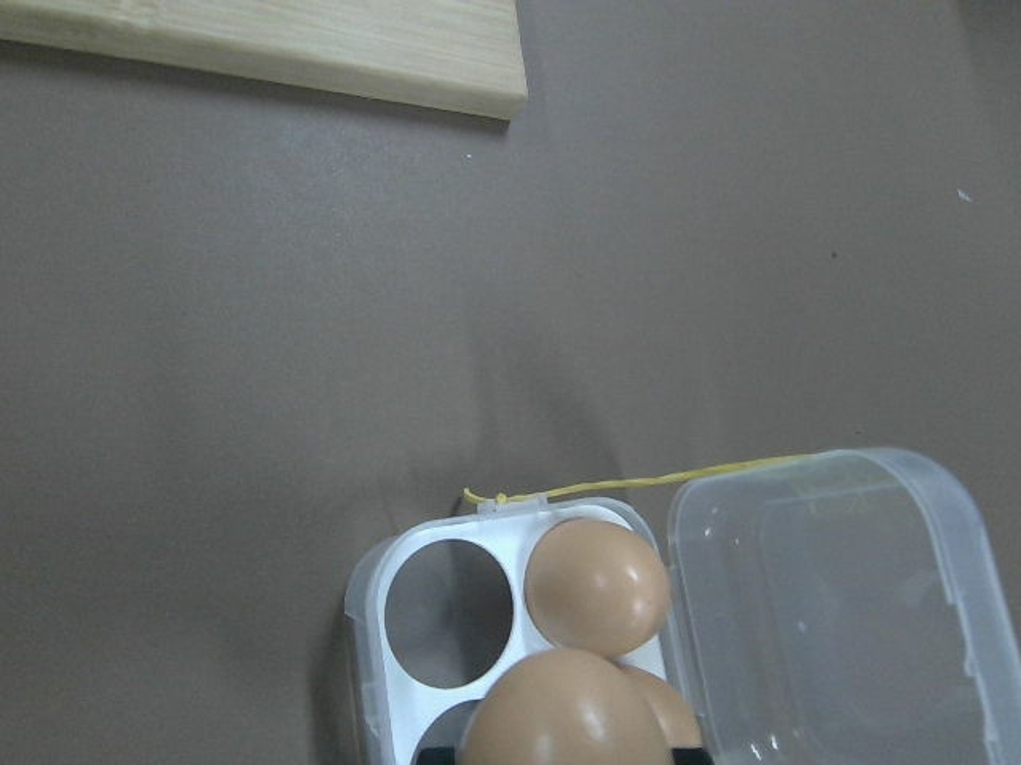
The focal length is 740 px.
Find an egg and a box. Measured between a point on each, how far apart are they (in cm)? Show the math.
Egg: pixel (597, 585), depth: about 21.9 cm
Box: pixel (841, 549), depth: about 24.1 cm
Difference in the image plane: about 8.2 cm
Depth difference = 24.1 - 21.9 = 2.2 cm
Distance = sqrt(difference in the image plane^2 + depth difference^2) = sqrt(8.2^2 + 2.2^2) = 8.5 cm
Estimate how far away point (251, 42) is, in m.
0.253
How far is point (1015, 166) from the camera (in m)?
0.513
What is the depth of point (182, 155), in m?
0.249
